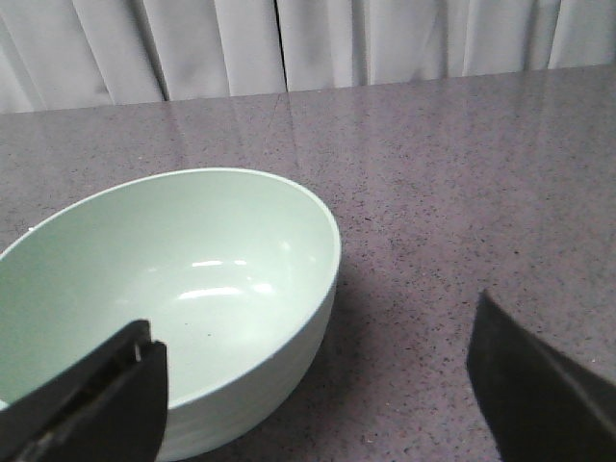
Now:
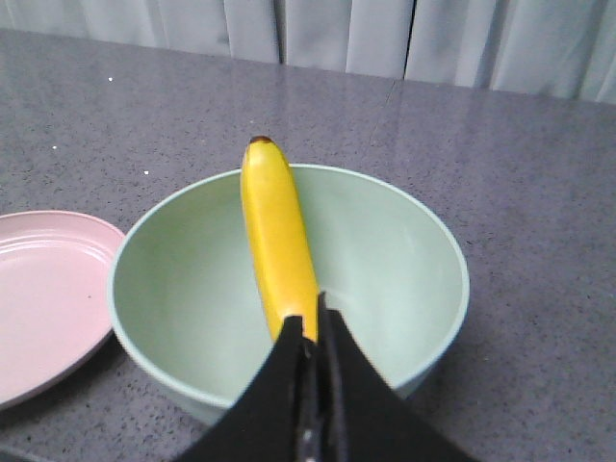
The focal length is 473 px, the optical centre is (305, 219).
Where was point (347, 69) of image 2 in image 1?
[232, 93]
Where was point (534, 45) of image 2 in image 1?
[395, 36]
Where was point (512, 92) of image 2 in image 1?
[388, 84]
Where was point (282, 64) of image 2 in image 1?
[166, 100]
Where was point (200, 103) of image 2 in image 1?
[84, 152]
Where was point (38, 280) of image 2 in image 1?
out of view
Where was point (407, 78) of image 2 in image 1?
[290, 90]
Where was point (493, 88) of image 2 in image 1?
[370, 83]
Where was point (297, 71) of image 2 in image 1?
[182, 104]
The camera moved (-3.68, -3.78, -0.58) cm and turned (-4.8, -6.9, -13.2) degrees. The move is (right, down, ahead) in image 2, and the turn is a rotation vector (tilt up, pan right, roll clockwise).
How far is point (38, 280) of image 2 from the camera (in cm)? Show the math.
Same point in image 1: out of view, so can't triangulate
Estimated depth ≈ 38.3 cm
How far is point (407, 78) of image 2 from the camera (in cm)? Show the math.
Same point in image 1: (290, 90)
Lens distortion: small
Without the rotation = (290, 90) rotated by (4.8, 6.9, 13.2) degrees = (383, 52)
Shift in y = 52 - 78 = -26 px
Pixels from centre = 52 - 219 = -167 px
Depth = (focal length · move down - pixels from centre · move ahead) / shift = (473 · (-3.78) - (-167) · (-0.58)) / (-26) = (-1787.94 - 96.86) / (-26) = -1884.8 / (-26) = 72.5 cm
